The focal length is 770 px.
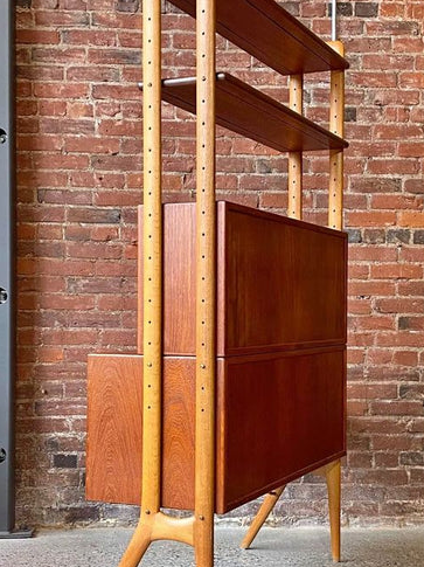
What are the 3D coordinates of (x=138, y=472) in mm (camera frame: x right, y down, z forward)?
(-190, 489, 1974)

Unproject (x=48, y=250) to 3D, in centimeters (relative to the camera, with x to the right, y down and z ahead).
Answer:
(-65, -13, 310)

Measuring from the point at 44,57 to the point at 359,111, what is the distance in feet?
4.22

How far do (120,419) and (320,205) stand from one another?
1.50 meters

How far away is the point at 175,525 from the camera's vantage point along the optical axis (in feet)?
6.16

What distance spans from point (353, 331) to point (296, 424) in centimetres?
99

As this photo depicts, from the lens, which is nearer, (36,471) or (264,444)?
(264,444)

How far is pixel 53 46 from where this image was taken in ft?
10.3

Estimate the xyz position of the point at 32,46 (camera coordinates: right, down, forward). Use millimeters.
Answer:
(-719, -947, 3127)

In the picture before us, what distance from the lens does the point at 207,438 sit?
72.2 inches

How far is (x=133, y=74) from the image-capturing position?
3.14 metres

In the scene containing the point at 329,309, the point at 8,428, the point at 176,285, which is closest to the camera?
the point at 176,285

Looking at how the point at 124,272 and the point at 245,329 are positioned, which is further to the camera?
the point at 124,272

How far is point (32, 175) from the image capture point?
3107 millimetres

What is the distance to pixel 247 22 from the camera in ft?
7.15

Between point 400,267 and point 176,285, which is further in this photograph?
point 400,267

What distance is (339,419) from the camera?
8.36 feet

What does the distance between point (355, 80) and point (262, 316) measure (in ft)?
4.98

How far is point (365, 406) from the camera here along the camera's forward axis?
3123 millimetres

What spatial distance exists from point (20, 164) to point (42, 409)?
38.8 inches

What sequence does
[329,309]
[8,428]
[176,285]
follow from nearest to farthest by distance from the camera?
1. [176,285]
2. [329,309]
3. [8,428]

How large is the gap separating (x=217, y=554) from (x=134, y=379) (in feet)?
3.55

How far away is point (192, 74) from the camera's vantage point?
316 centimetres
